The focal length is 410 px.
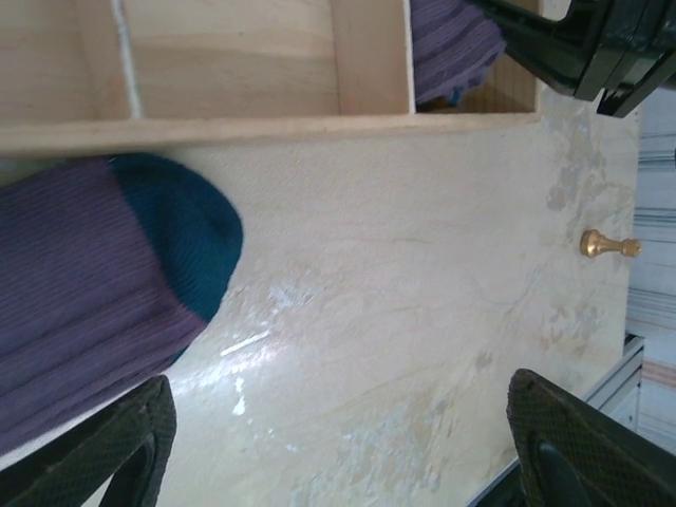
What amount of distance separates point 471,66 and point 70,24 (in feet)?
0.504

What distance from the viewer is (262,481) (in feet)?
0.701

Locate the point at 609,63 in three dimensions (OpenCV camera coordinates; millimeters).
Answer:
(107, -72, 157)

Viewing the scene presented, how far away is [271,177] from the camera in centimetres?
19.5

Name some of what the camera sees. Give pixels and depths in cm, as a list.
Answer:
- flat sock (86, 285): 14.0 cm

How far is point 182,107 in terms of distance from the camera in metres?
0.163

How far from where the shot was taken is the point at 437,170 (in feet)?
0.874

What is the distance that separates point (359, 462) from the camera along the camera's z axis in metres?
0.257

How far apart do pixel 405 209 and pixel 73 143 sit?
0.185 metres

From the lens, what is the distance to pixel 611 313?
0.494m

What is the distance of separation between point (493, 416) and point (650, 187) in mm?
408

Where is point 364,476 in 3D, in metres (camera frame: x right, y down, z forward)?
(0.020, 0.145, 0.262)

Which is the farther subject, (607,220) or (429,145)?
(607,220)

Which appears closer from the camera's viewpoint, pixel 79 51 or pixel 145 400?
pixel 145 400

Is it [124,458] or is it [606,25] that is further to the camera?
[606,25]

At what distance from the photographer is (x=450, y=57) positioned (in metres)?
0.176

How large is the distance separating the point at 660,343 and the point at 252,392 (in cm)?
62.9

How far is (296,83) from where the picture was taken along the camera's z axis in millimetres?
193
